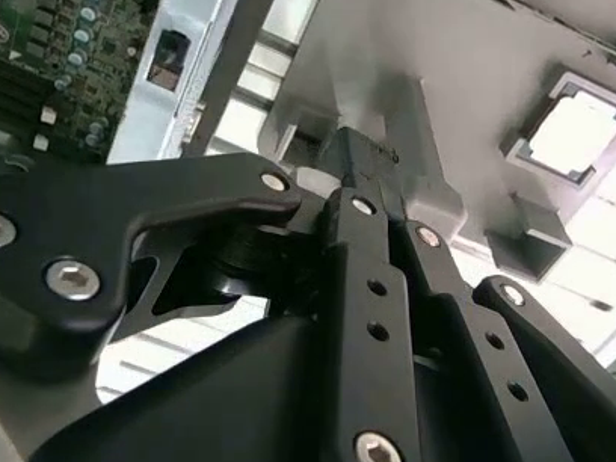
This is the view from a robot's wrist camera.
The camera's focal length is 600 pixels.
Tell me the distance between the camera and the spot at pixel (304, 396). Measure in millimetres. Answer in a sentence. The camera is 79mm from the spot at pixel (304, 396).
Give me the range from the camera to the spot at pixel (82, 307). Measure in millimetres. Answer in a sentence. The depth is 72mm.
Judging by depth only, is the spot at pixel (420, 154) nearer to the viewer than the cpu at (585, 130)? Return a boolean. True
How far apart, point to point, are the cpu at (585, 130) and the spot at pixel (480, 216) in millimetres? Tell me briefly. Somewhere around 90mm.
